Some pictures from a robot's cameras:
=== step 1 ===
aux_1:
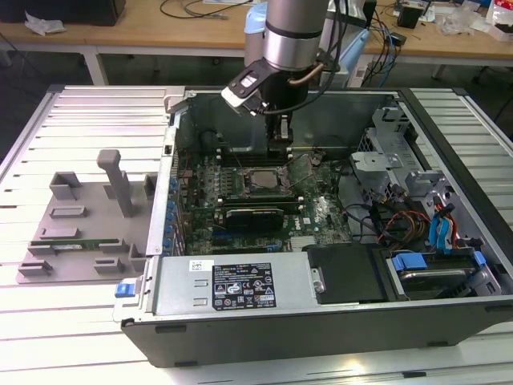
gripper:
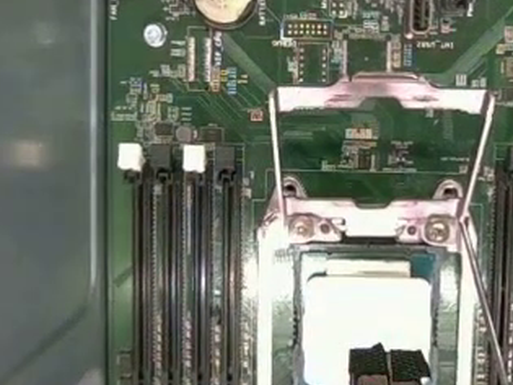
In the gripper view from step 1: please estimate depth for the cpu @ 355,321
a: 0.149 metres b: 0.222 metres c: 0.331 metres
b
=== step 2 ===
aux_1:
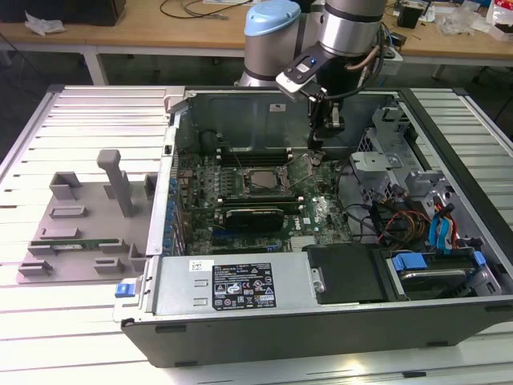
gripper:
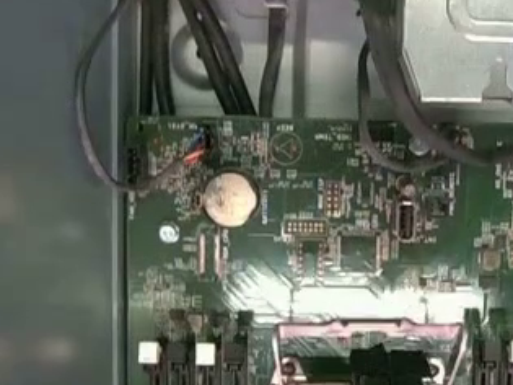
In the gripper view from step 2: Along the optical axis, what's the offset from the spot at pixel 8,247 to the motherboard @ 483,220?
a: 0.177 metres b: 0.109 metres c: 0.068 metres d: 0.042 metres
c
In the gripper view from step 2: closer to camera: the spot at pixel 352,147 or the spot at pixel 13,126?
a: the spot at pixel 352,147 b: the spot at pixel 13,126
b
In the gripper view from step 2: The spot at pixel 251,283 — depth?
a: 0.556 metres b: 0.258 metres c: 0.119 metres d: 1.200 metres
b
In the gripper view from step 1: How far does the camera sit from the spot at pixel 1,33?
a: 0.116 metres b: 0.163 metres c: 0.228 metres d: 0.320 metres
b
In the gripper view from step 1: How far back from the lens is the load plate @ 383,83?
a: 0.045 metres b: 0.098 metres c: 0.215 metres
c
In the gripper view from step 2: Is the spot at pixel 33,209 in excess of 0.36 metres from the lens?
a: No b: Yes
a
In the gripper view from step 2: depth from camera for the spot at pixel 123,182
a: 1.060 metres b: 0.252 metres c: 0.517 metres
b
